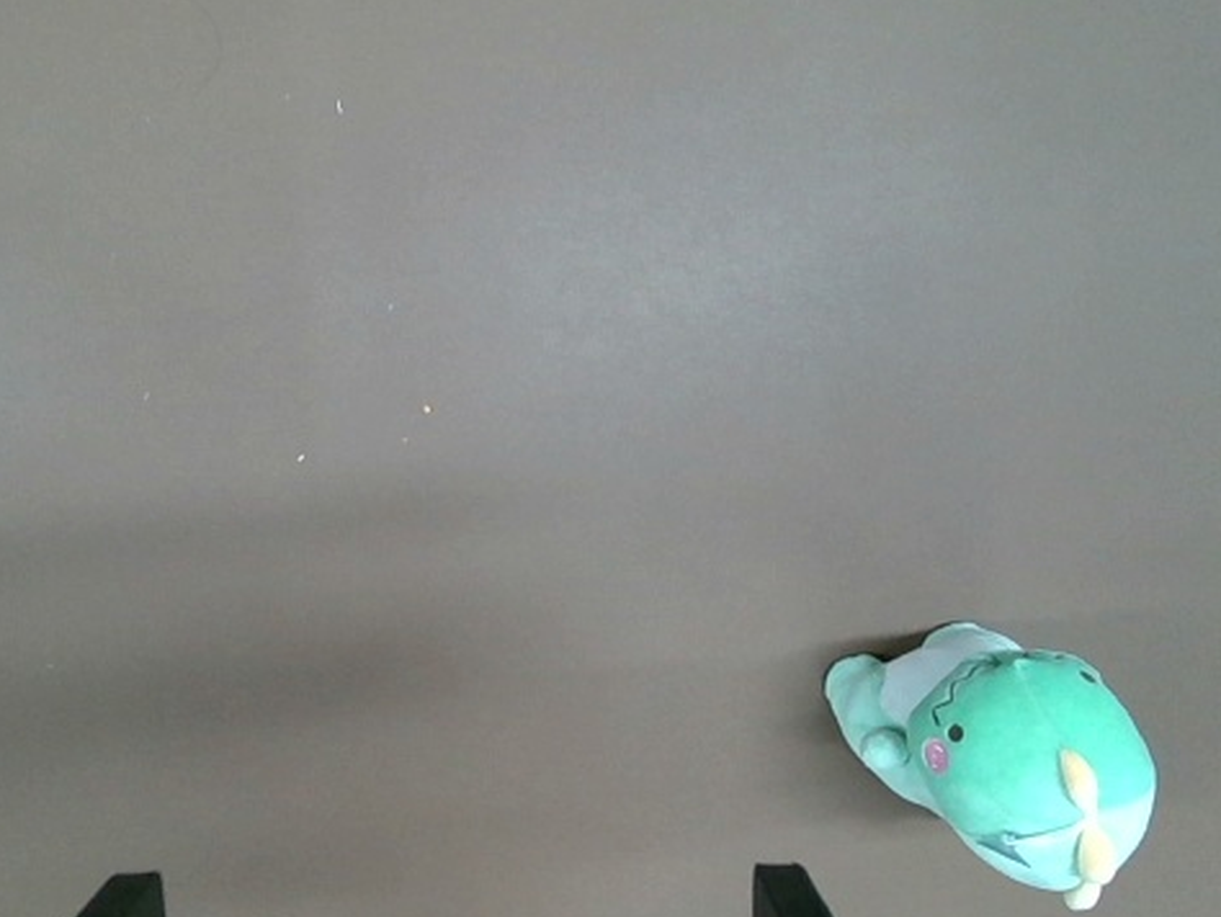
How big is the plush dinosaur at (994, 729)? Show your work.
Physical span ~ 15.2 cm
Edge pixels: (899, 656), (1138, 840)
Span in the image = sqrt((1138 - 899)**2 + (840 - 656)**2) = 302 px
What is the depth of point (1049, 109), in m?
0.562
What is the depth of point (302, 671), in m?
0.613
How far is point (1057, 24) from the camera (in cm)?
55.5
